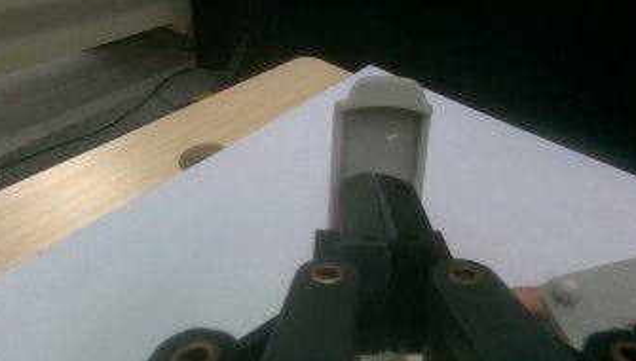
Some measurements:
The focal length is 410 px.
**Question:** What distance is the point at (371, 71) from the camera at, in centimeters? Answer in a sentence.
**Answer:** The depth of the point at (371, 71) is 51.3 cm.

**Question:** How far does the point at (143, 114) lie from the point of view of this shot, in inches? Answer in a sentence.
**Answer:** Looking through the camera, the point at (143, 114) is about 58.3 in away.

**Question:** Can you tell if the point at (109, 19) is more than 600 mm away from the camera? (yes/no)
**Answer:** yes

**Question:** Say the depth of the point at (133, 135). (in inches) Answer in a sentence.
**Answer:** Relative to the camera, the point at (133, 135) sits at a depth of 16.1 in.

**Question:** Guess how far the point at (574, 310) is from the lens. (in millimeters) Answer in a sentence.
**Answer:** Relative to the camera, the point at (574, 310) sits at a depth of 91 mm.

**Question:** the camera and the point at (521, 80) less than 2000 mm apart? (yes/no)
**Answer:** yes

